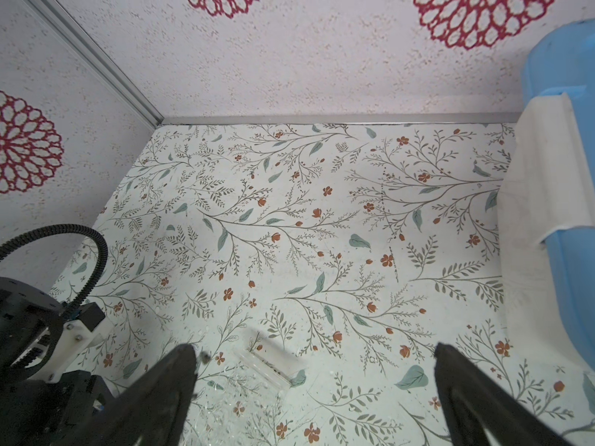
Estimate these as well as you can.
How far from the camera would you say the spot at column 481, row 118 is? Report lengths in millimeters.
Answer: ~371 millimeters
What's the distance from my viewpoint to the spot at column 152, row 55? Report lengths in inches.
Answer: ~21.1 inches
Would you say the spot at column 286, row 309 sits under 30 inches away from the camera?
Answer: yes
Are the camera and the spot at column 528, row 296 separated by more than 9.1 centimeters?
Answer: yes
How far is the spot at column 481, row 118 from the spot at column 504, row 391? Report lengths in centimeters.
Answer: ~43.4 centimeters
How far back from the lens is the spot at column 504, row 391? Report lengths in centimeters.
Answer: ~6.6 centimeters
